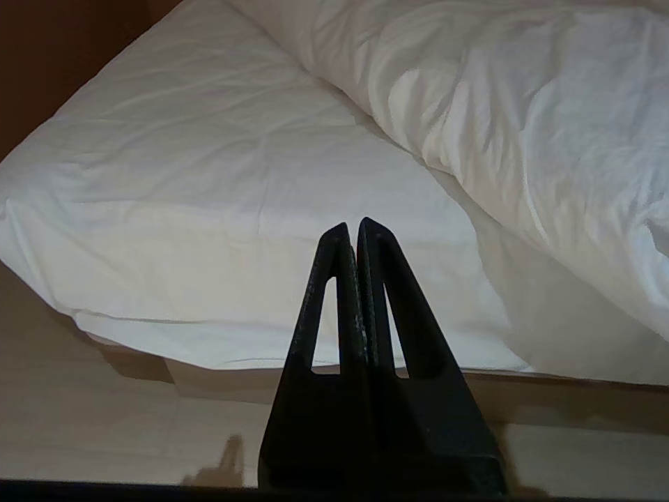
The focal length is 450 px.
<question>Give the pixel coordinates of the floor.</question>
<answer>x=7, y=411</answer>
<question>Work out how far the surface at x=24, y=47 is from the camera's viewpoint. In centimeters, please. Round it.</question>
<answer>151 centimeters.</answer>
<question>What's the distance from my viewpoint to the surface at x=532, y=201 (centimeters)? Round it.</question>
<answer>44 centimeters.</answer>
